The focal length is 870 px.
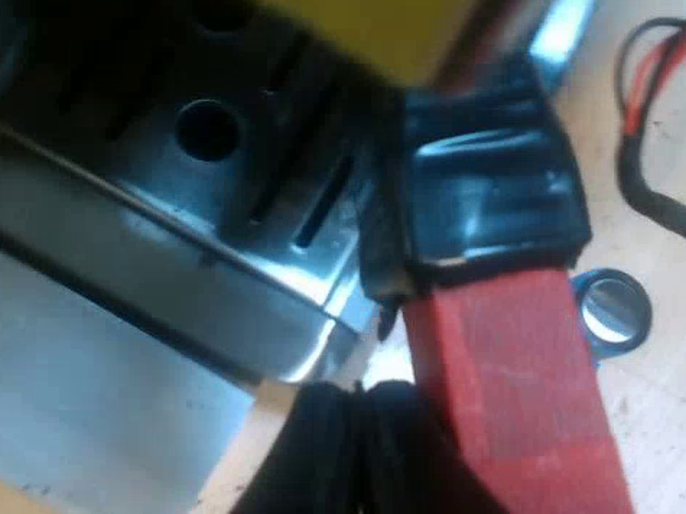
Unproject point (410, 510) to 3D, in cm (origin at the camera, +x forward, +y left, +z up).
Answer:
(8.4, -0.6, -2.4)

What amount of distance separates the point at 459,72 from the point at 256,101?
18.6cm

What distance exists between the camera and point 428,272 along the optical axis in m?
0.11

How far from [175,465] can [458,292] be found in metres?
0.15

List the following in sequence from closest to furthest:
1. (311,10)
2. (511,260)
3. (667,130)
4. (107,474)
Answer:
1. (311,10)
2. (511,260)
3. (107,474)
4. (667,130)

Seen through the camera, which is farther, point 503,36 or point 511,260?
point 511,260

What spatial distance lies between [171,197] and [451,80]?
0.18 metres

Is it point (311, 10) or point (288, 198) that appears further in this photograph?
point (288, 198)

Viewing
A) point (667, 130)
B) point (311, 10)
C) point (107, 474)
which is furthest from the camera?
point (667, 130)

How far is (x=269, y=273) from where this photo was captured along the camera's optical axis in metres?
0.25

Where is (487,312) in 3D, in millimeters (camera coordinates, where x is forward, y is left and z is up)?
(108, -18, -7)

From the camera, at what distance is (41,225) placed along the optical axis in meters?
0.24

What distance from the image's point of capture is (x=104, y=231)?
24.3 cm

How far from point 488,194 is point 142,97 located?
0.16 meters

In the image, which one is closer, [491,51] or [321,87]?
[491,51]

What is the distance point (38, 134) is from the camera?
0.798 ft

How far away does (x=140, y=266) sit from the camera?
0.796 ft

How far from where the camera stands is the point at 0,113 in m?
0.24

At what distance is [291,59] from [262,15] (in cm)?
1.7

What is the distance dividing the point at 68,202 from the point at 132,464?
0.07 m

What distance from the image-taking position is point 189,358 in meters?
0.24

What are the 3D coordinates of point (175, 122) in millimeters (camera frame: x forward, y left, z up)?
(252, 48, 39)

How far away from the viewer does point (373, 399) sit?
0.11 m
